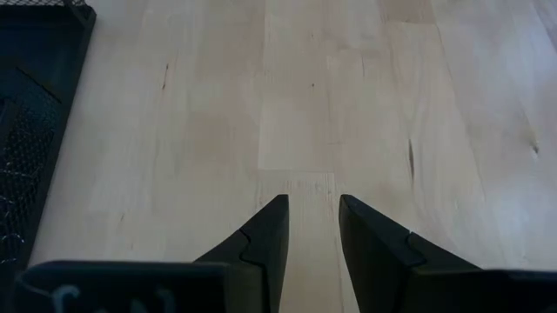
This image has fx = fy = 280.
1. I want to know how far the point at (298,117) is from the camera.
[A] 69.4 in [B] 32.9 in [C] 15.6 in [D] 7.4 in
D
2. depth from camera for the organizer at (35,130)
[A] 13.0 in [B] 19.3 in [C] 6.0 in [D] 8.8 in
C
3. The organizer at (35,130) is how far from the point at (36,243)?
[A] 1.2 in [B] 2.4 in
B
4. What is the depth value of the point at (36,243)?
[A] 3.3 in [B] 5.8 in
B
